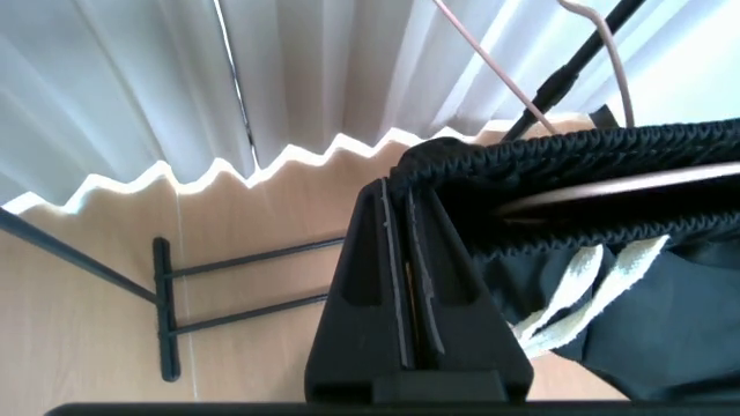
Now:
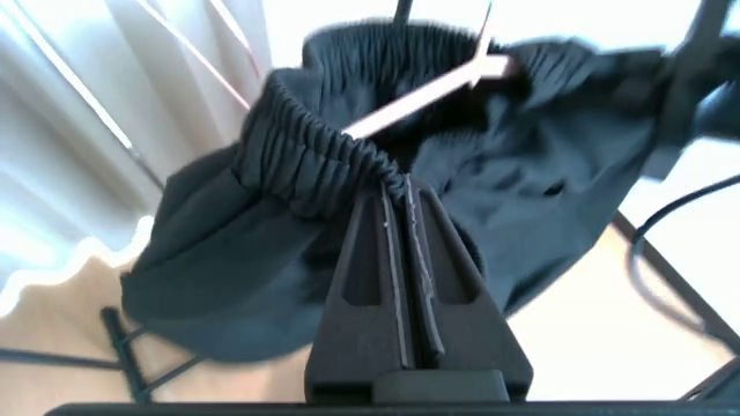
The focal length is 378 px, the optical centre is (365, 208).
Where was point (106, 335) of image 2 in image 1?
[153, 265]
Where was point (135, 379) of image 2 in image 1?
[166, 318]
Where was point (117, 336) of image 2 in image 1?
[162, 270]
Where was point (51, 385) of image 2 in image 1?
[90, 294]
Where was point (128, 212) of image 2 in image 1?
[210, 149]
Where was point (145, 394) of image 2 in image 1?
[171, 336]
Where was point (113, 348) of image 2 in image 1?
[155, 281]
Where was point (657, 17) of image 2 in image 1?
out of view
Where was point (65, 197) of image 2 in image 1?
[160, 115]
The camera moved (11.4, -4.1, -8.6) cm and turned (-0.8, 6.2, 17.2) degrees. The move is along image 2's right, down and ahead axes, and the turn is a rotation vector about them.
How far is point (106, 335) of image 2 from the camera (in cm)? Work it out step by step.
Same point in image 1: (153, 265)
Lens distortion: small
With the camera's turn undone = (153, 265) rotated by (0.8, -6.2, -17.2) degrees = (125, 334)
Disparity in x = 125 - 106 = 19 px
Pixels from centre = 125 - 365 = -240 px
Depth = (focal length * move right - pixels from centre * move ahead) / disparity = (378 * 11.4 - (-240) * (-8.6)) / 19 = (4309.2 - 2064) / 19 = 2245.2 / 19 = 118.2 cm
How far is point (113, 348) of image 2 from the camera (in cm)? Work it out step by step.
Same point in image 1: (155, 281)
Lens distortion: small
With the camera's turn undone = (155, 281) rotated by (0.8, -6.2, -17.2) degrees = (133, 349)
Disparity in x = 133 - 113 = 20 px
Pixels from centre = 133 - 365 = -232 px
Depth = (focal length * move right - pixels from centre * move ahead) / disparity = (378 * 11.4 - (-232) * (-8.6)) / 20 = (4309.2 - 1995.2) / 20 = 2314 / 20 = 115.7 cm
